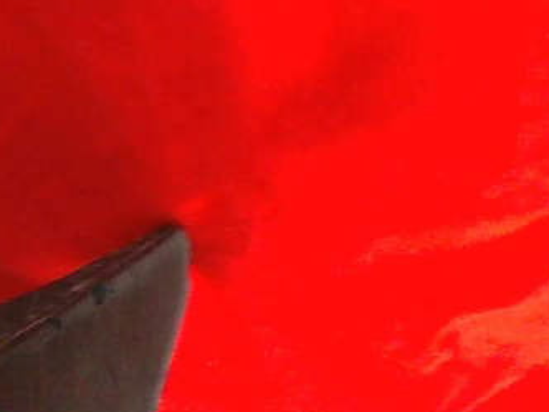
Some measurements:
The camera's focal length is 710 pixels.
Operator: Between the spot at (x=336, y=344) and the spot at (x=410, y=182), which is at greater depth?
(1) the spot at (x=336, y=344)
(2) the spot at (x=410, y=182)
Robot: (1)
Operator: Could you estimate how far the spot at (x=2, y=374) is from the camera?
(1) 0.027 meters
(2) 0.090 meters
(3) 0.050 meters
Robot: (2)
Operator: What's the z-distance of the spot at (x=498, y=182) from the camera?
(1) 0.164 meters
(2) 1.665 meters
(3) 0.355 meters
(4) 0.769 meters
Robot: (1)
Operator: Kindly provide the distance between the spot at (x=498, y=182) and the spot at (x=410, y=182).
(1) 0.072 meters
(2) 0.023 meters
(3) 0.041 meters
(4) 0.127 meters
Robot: (2)
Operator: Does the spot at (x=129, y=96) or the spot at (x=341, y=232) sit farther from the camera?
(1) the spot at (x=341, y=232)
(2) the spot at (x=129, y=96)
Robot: (1)
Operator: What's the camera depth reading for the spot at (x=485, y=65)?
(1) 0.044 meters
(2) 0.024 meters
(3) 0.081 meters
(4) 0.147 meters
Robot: (4)
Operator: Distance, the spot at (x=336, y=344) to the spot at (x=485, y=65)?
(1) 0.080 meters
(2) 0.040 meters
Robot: (1)
